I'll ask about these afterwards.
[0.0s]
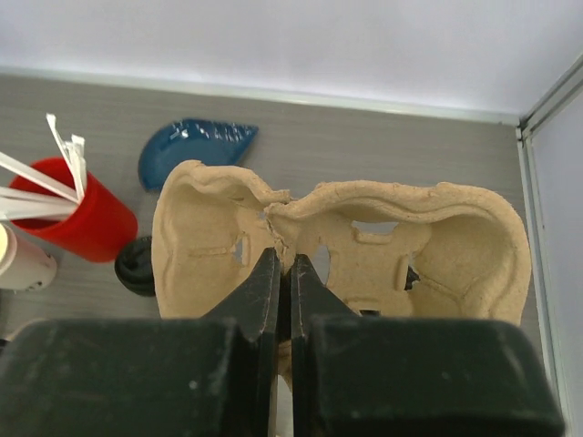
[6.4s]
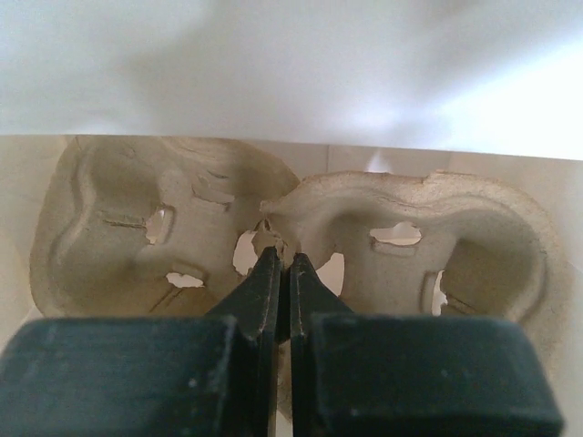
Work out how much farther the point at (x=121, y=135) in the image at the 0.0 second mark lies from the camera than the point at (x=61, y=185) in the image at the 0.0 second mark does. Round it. The gap is 17 centimeters.
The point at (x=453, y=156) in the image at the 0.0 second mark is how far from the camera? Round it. The point at (x=453, y=156) in the image at the 0.0 second mark sits about 64 centimeters away.
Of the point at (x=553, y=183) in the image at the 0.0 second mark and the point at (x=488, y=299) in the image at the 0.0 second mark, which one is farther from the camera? It would be the point at (x=553, y=183) in the image at the 0.0 second mark.
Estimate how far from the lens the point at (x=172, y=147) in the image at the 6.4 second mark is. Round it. That's 17 centimeters.
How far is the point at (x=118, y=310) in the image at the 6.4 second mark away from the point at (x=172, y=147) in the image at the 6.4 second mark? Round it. Around 8 centimeters.
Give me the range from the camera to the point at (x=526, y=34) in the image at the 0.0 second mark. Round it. Maybe 53 centimeters.
